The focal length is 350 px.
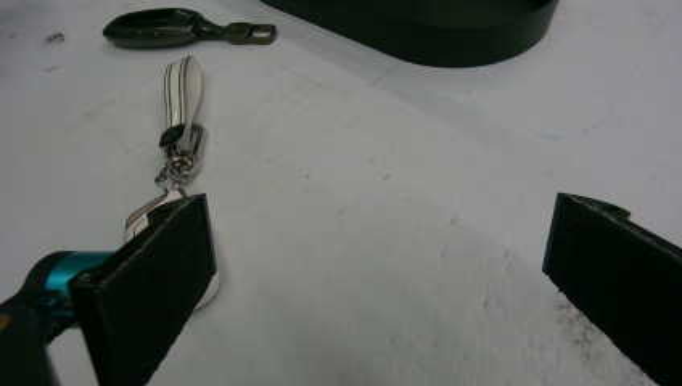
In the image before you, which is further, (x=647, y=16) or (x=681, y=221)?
(x=647, y=16)

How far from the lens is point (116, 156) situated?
225mm

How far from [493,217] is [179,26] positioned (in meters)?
0.277

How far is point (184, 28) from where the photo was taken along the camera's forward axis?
28.3 centimetres

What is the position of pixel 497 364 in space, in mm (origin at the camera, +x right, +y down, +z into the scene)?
(61, 67, 135)

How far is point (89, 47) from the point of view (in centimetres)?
31.3

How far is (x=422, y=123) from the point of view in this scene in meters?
0.214

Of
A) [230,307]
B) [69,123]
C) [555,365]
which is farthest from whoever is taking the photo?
[69,123]

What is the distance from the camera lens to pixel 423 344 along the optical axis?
14.2 centimetres

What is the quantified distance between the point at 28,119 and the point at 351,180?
0.252m

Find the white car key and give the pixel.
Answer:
(139, 222)

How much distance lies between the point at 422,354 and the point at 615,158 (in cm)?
14.8

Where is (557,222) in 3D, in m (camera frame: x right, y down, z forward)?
(0.054, 0.008, 0.087)

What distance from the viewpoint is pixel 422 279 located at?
0.158 metres

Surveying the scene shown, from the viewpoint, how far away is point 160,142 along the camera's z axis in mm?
208

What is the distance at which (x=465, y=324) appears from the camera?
0.475 feet

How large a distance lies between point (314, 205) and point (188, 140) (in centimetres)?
8.9

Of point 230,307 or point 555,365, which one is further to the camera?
point 230,307
